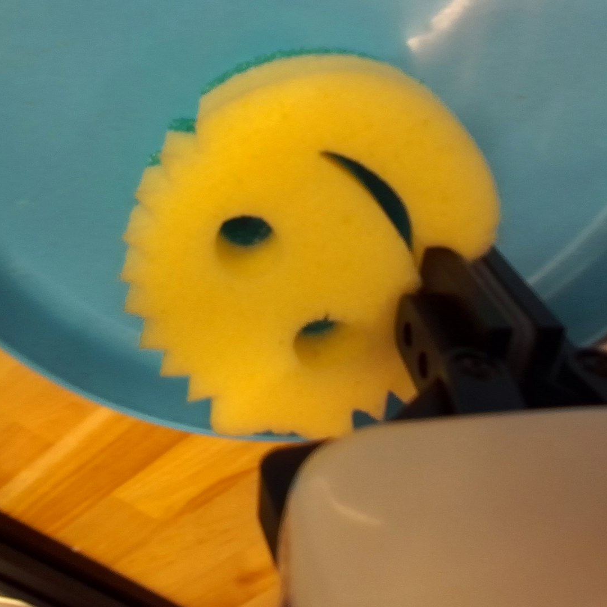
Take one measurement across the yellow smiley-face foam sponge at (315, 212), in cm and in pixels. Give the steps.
True size ~ 10.2 cm
Edge pixels: (211, 412), (391, 66)
Apparent size = sqrt((391 - 211)**2 + (412 - 66)**2) = 390 px
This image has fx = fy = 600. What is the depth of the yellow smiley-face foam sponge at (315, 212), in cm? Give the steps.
Distance = focal length * true size / apparent size = 600 * 10.2 / 390 = 15.7 cm
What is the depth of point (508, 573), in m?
0.061
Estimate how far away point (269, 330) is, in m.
0.160
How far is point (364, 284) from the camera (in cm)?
15.3
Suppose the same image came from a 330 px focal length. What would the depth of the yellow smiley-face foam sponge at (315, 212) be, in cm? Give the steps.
Distance = focal length * true size / apparent size = 330 * 10.2 / 390 = 8.6 cm
